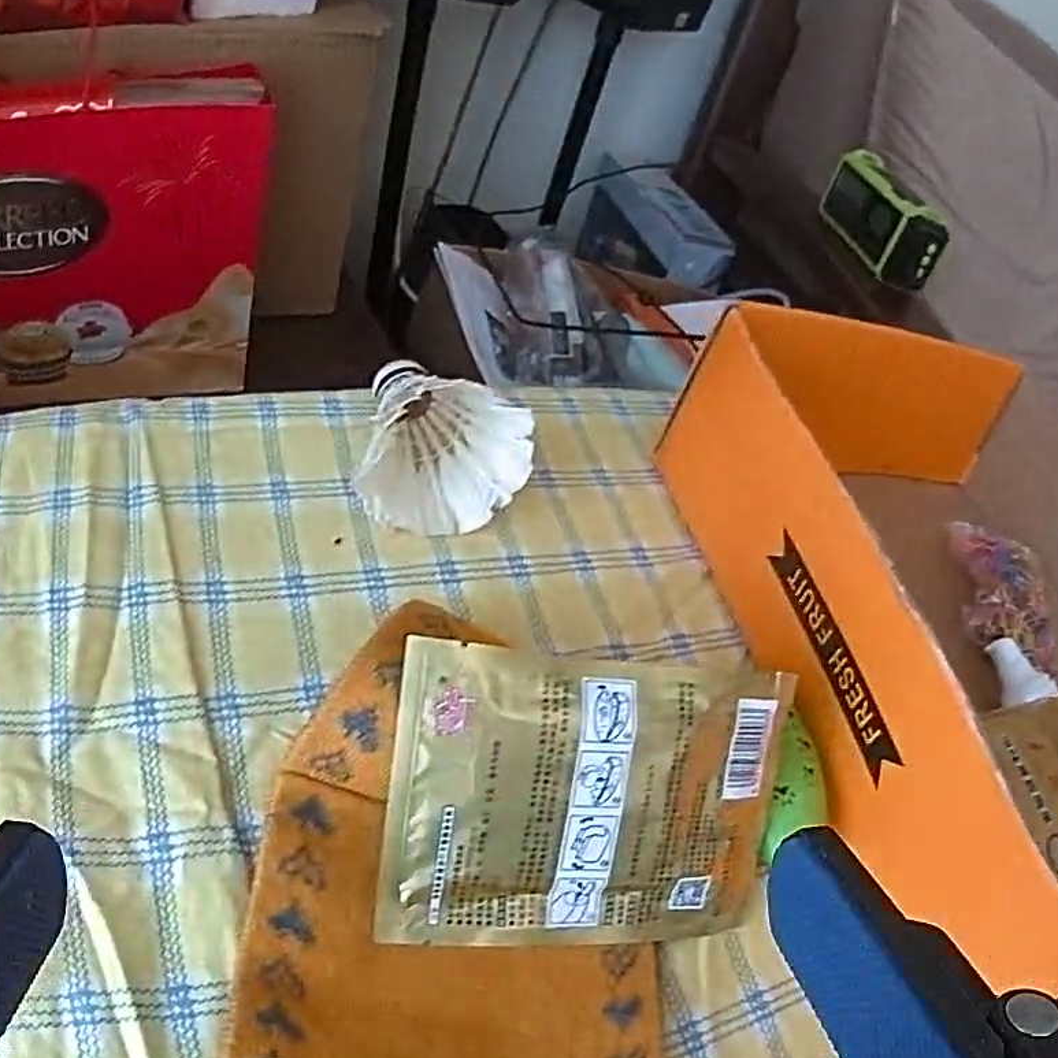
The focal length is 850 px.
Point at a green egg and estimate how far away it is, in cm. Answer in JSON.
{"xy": [798, 791], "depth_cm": 25.9}
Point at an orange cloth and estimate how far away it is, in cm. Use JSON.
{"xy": [539, 1050], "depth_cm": 20.6}
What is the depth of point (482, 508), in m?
0.34
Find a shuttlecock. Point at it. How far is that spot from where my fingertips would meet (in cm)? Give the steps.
Where the fingertips would meet: pixel (412, 810), depth ≈ 13.1 cm
Shuttlecock: pixel (448, 457), depth ≈ 34.8 cm
Ahead = object depth − fingertip depth = 34.8 − 13.1 = 21.7 cm
Right of the fingertips ≈ 1.4 cm
Down from the fingertips ≈ -9.0 cm
Total distance = √(ahead² + right² + down²) = √(21.7² + 1.4² + (-9.0)²) = 23.5 cm
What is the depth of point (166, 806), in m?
0.24
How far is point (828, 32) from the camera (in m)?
0.76
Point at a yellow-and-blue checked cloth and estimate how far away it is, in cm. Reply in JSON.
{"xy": [82, 624], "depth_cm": 27.3}
